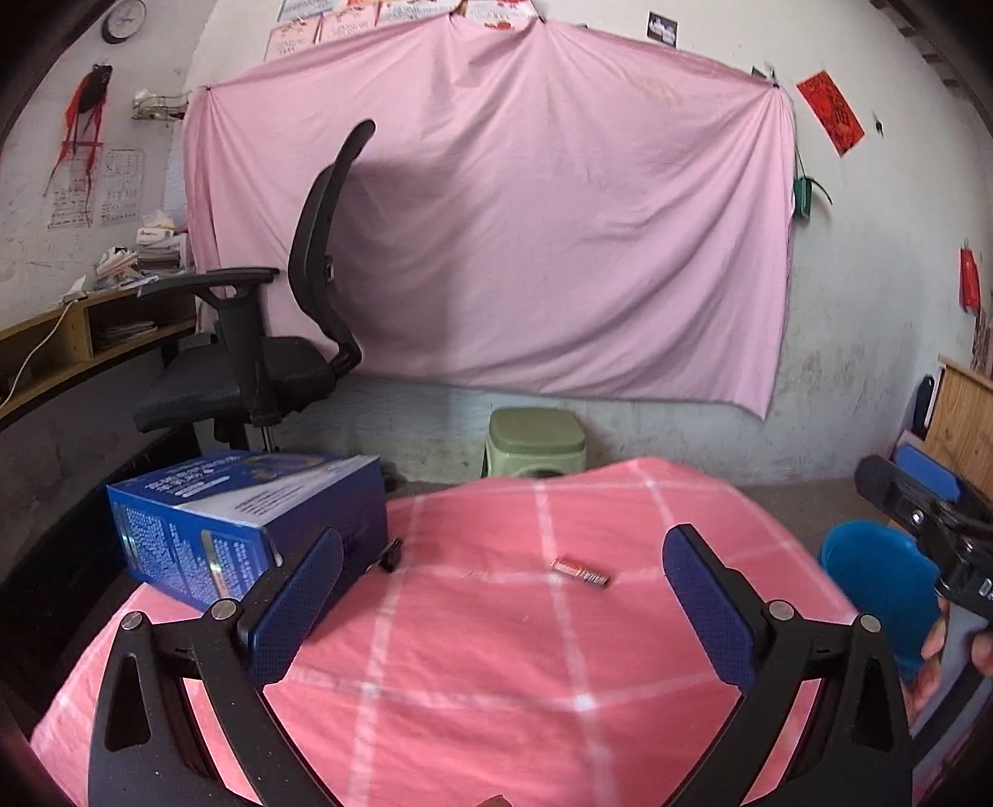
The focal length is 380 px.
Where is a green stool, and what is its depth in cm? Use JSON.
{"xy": [535, 444], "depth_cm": 88.6}
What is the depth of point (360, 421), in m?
1.15
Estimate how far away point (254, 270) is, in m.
0.48
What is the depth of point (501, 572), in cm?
24.2
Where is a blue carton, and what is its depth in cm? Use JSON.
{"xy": [202, 525], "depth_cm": 15.0}
